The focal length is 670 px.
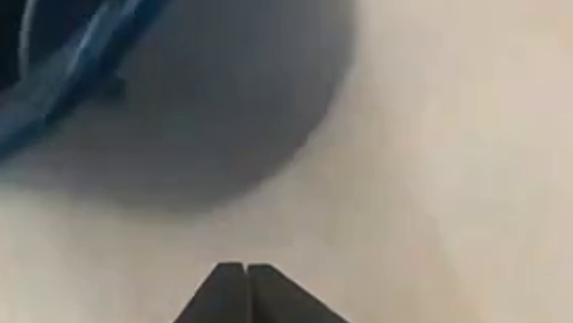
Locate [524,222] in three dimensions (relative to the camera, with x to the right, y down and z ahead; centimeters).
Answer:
(9.0, 2.4, 27.1)

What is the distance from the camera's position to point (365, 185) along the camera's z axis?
28.7 centimetres

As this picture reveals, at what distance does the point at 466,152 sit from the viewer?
28.0cm

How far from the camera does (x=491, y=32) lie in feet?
0.934

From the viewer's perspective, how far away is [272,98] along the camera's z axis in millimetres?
303

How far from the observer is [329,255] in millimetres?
286

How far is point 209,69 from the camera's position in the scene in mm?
313

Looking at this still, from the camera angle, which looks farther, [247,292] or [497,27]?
[497,27]

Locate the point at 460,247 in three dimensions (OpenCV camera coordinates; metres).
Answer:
(0.067, 0.034, 0.275)

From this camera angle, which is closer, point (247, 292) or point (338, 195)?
point (247, 292)

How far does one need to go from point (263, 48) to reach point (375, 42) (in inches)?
1.94

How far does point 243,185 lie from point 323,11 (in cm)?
8.5

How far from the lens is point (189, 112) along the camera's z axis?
0.312 meters

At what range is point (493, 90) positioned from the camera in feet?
0.922

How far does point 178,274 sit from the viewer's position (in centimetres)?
29.8

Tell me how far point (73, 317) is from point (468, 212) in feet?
0.604

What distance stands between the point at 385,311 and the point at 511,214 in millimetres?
61

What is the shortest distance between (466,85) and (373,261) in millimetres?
80

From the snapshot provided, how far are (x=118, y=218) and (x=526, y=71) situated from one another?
0.186m

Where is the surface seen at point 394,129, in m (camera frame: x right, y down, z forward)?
(0.043, -0.013, 0.288)
